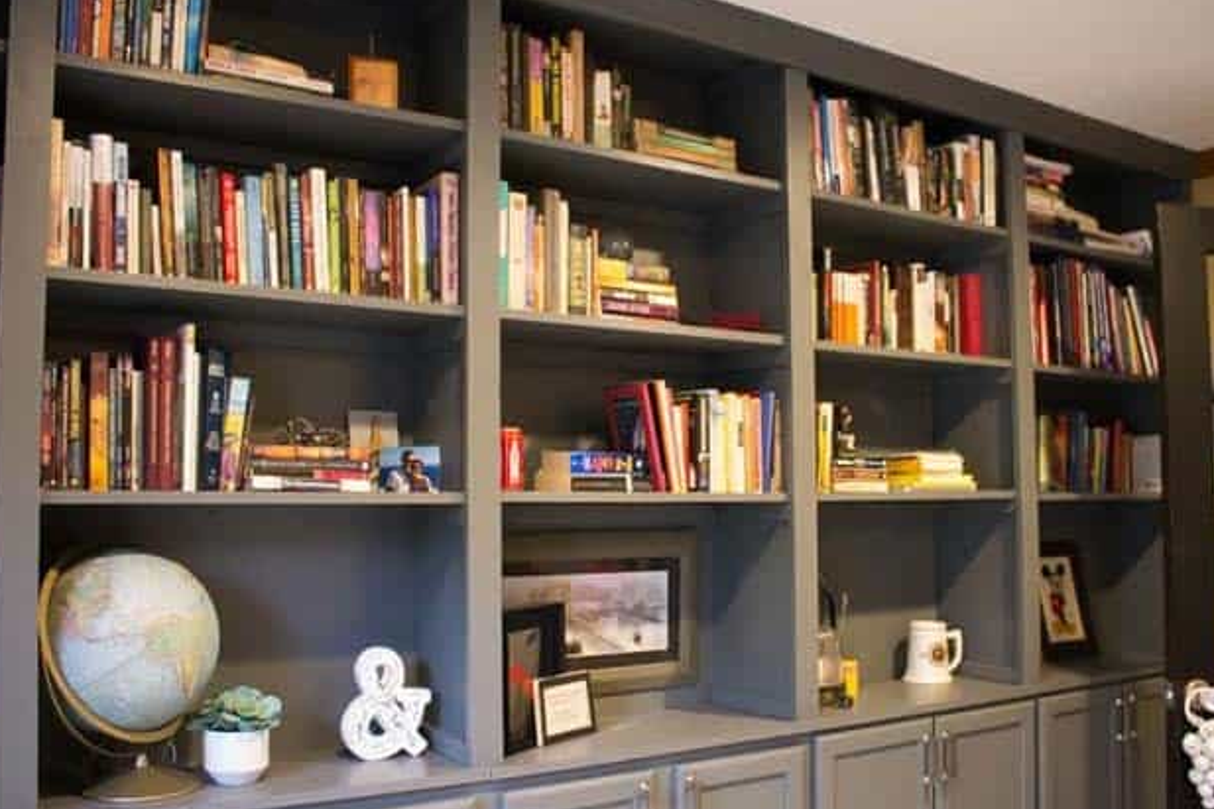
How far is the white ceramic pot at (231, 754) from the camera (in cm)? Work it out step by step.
Edges: (201, 757), (270, 757)
Physical size ~ 13.1 cm
Apparent size = 270 - 201 = 69 px
Focal length ~ 1120 px
Distance = focal length * physical size / apparent size = 1120 * 13.1 / 69 = 212.6 cm
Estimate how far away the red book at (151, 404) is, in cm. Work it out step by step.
Edges: (153, 337), (151, 489)
Physical size ~ 28.5 cm
Apparent size = sqrt((153 - 151)**2 + (489 - 337)**2) = 152 px
Distance = focal length * physical size / apparent size = 1120 * 28.5 / 152 = 210.0 cm
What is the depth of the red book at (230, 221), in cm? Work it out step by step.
Edges: (227, 171), (230, 284)
Physical size ~ 22.0 cm
Apparent size = sqrt((230 - 227)**2 + (284 - 171)**2) = 113 px
Distance = focal length * physical size / apparent size = 1120 * 22.0 / 113 = 218.1 cm
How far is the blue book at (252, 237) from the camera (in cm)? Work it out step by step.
Edges: (252, 174), (256, 286)
Physical size ~ 21.9 cm
Apparent size = sqrt((256 - 252)**2 + (286 - 174)**2) = 112 px
Distance = focal length * physical size / apparent size = 1120 * 21.9 / 112 = 219.0 cm
